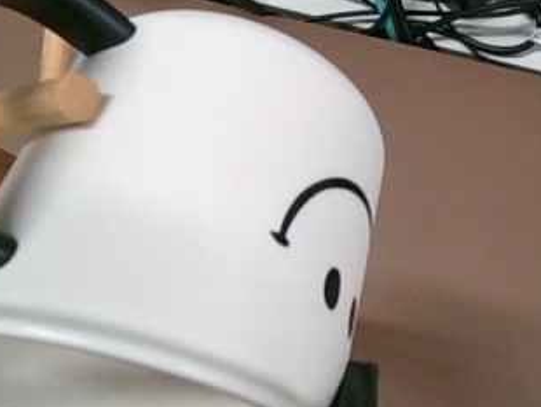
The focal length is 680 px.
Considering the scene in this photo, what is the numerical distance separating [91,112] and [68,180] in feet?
0.053

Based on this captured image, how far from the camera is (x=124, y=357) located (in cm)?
11.2

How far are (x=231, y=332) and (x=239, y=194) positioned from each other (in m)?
0.026

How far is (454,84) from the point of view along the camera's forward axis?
483mm

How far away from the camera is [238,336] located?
0.119m

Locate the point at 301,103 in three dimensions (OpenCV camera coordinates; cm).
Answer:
(0.7, -2.2, 14.7)

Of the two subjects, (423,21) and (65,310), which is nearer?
(65,310)

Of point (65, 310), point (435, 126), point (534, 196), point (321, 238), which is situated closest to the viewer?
point (65, 310)

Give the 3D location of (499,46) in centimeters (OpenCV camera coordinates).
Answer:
(17.4, -11.9, 49.1)

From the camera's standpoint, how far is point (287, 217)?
0.134 meters

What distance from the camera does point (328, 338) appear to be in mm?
136

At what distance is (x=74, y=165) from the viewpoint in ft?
0.435

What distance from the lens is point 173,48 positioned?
0.148 metres

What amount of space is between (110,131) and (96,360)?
0.070 m

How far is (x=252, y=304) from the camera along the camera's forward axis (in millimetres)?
123

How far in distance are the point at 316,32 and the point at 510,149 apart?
17.5cm
